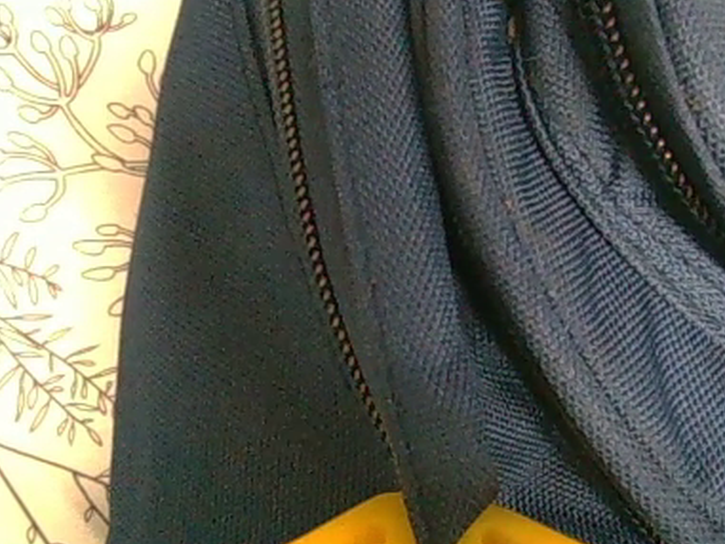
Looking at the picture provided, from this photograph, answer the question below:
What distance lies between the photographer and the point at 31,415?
0.445 ft

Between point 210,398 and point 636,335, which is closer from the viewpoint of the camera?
point 636,335

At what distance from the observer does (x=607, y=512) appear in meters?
0.092

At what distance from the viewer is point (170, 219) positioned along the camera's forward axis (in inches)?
4.35

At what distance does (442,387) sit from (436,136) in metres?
0.028

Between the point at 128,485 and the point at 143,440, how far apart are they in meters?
0.011

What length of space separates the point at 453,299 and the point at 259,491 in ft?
0.153

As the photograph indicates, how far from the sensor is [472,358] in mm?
90

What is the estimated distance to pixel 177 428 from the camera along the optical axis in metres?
0.116

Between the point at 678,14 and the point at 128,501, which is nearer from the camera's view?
the point at 678,14

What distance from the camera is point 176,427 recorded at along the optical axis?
116 millimetres

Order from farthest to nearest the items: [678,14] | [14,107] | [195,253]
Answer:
1. [14,107]
2. [195,253]
3. [678,14]

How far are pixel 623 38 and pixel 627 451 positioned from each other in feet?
0.162

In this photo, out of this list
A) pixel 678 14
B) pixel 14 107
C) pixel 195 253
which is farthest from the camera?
pixel 14 107

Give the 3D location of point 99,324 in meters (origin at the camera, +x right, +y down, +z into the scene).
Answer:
(-0.049, 0.010, 0.144)

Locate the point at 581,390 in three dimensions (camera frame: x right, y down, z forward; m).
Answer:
(0.026, 0.014, 0.087)

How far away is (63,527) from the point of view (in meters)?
0.134

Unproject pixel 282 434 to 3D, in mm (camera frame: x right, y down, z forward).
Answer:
(-11, 23, 105)

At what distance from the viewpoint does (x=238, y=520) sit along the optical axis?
11.2 cm

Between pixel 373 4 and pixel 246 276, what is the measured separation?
1.59 inches

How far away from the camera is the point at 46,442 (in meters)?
0.136

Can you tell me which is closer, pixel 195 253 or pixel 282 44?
pixel 282 44
